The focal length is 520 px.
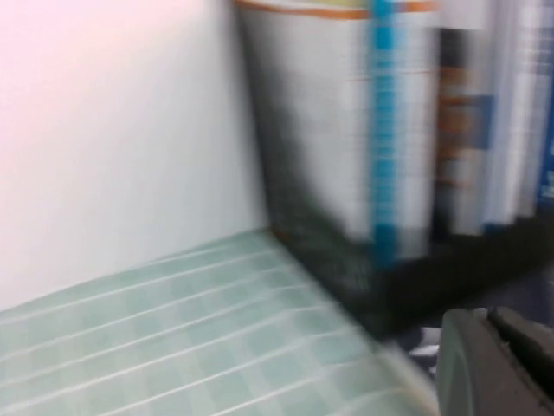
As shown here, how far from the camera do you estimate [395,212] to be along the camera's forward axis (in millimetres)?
425

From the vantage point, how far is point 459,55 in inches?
15.93

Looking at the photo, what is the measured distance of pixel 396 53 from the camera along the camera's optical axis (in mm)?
371

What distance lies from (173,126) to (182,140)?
17mm

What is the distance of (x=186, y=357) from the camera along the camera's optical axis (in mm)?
454

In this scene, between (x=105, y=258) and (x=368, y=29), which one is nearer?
(x=368, y=29)

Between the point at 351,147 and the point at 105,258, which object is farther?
the point at 105,258

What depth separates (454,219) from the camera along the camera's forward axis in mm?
466

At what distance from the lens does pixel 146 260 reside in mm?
576

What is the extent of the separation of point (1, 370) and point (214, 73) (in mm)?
335

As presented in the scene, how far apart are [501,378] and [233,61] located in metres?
0.49

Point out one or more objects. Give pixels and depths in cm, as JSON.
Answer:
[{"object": "book holder", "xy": [408, 286], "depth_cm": 43.4}]

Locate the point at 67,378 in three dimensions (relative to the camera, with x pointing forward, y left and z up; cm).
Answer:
(44.9, 17.8, -14.0)

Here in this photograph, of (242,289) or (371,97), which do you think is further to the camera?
(242,289)

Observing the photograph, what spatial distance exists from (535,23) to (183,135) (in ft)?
1.07

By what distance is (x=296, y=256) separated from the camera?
0.55 metres

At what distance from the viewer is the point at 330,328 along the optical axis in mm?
467

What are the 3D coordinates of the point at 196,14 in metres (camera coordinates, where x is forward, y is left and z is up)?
(0.495, 0.077, 0.186)
